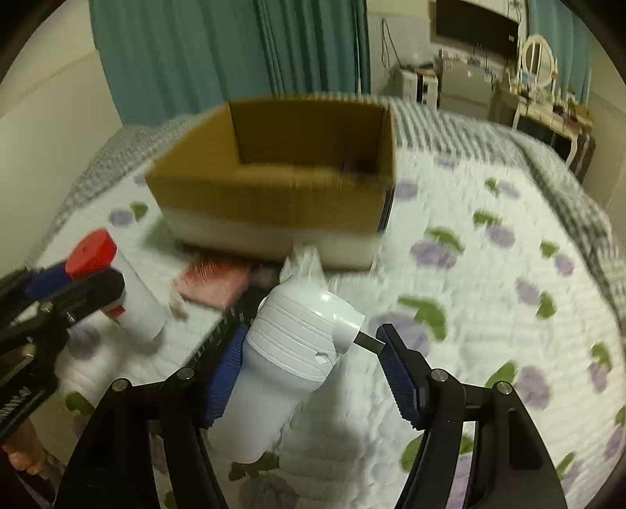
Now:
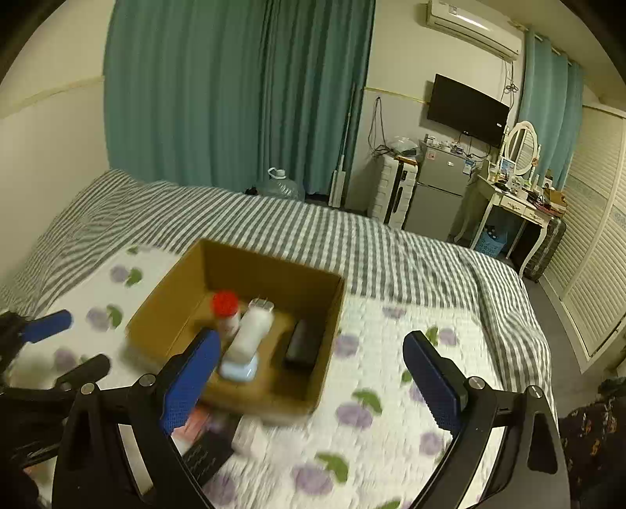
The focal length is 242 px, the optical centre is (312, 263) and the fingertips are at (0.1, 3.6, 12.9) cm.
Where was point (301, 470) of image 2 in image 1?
[384, 319]
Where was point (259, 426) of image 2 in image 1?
[316, 258]
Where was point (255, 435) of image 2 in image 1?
[312, 264]
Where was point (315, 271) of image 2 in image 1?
[354, 105]
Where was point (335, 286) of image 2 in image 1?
[380, 119]
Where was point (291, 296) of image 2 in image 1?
[333, 147]
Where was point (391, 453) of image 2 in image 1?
[491, 299]
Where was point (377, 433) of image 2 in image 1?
[466, 275]
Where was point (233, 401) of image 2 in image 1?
[281, 211]
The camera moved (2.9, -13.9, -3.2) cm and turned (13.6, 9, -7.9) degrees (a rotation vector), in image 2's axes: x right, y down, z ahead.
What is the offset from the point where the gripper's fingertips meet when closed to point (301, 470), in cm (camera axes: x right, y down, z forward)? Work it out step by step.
In image 1: (384, 319)
Lens distortion: too large to triangulate
Estimated depth ≈ 19.4 cm
Right of the camera ≈ -1.3 cm
Down from the camera ≈ 22.9 cm
Offset = (right, down, depth) − fingertips = (-1.3, 22.9, 19.4) − (0.1, 3.6, 12.9) = (-1.4, 19.3, 6.5) cm
If I closed now, would that point be between the fingertips? no
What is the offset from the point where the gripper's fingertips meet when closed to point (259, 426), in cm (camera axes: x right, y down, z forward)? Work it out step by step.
In image 1: (316, 258)
Lens distortion: too large to triangulate
Estimated depth ≈ 21.3 cm
Right of the camera ≈ -5.7 cm
Down from the camera ≈ 17.5 cm
Offset = (right, down, depth) − fingertips = (-5.7, 17.5, 21.3) − (0.1, 3.6, 12.9) = (-5.8, 13.9, 8.4) cm
If I closed now, would that point be between the fingertips? no
